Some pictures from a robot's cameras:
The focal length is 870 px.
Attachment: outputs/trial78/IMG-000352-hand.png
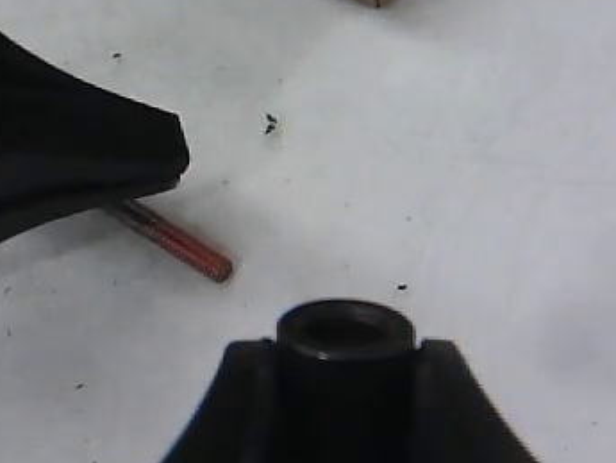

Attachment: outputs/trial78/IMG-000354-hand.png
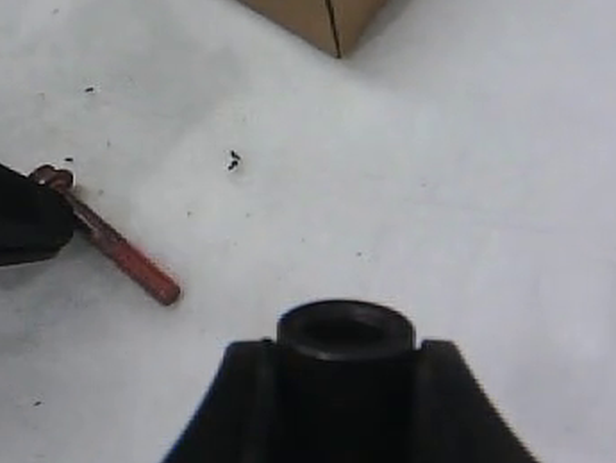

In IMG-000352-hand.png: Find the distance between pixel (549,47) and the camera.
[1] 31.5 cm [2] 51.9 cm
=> [1]
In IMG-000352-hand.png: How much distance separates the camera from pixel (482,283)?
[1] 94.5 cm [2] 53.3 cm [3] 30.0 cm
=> [3]
